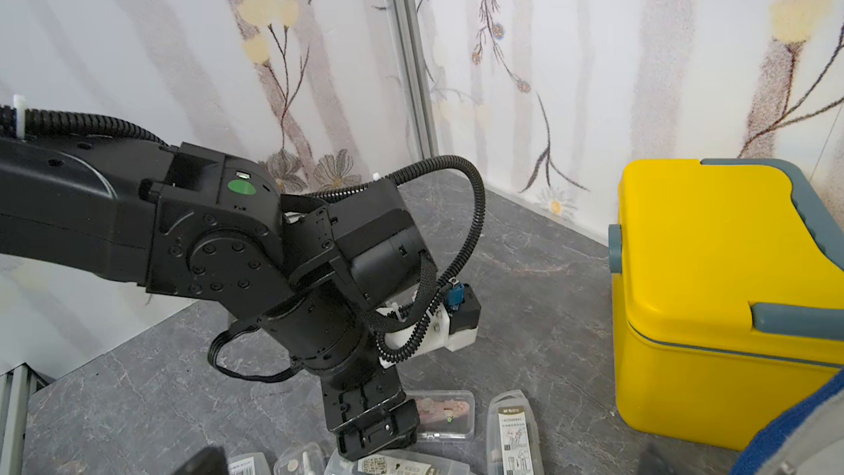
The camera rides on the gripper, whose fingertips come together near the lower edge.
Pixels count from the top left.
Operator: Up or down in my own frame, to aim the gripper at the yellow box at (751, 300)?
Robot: down
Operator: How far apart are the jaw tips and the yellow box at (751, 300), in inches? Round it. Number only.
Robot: 12
